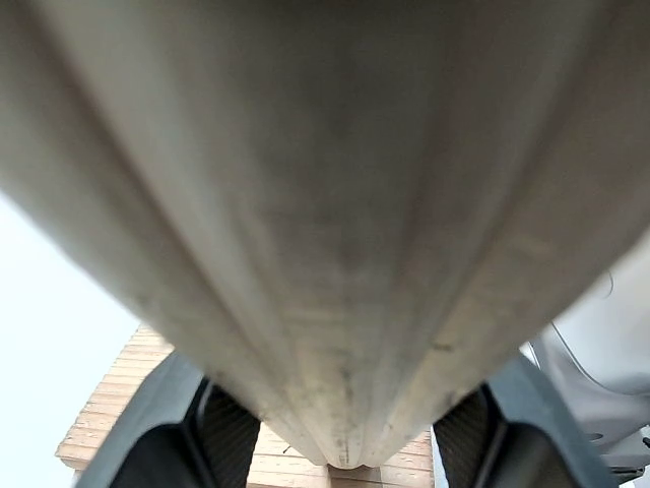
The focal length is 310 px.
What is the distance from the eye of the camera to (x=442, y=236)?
3.6 cm

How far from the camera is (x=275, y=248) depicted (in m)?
0.037

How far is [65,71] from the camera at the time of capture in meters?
0.030

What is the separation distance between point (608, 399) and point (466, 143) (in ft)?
0.964

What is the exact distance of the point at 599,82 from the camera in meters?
0.029

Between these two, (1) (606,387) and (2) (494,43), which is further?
(1) (606,387)

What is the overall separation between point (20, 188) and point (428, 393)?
0.223 ft

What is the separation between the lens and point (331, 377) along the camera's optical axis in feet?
0.182

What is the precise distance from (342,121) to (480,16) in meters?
0.015

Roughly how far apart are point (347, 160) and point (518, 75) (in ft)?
0.058

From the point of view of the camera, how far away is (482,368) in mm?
54

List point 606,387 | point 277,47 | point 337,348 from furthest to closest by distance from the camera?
point 606,387 → point 337,348 → point 277,47

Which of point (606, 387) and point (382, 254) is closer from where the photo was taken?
point (382, 254)

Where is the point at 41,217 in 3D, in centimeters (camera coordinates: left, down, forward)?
(3.6, -0.6, 3.7)

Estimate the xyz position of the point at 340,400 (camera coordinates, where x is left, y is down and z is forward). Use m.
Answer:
(-0.001, 0.027, 0.060)

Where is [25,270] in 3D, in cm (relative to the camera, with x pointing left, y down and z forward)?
(36.1, 0.8, 35.7)

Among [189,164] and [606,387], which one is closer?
[189,164]

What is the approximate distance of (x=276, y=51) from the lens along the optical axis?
28 millimetres

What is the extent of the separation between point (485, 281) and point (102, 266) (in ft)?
0.168

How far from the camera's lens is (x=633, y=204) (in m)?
0.036

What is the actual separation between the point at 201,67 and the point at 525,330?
0.054m

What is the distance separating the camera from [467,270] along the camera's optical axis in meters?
0.039

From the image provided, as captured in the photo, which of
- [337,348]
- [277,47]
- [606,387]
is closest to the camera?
[277,47]
